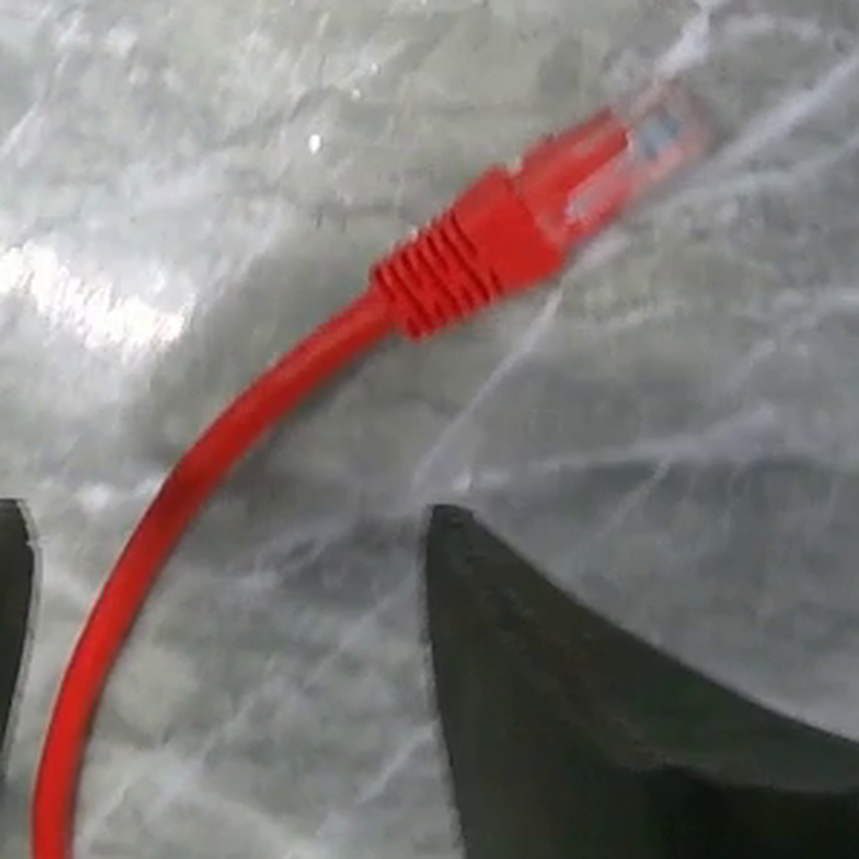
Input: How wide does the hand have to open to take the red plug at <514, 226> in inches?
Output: 0.5 in
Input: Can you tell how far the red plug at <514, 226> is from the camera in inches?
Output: 5.4 in
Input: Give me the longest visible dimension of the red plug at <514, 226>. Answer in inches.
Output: 1.8 in
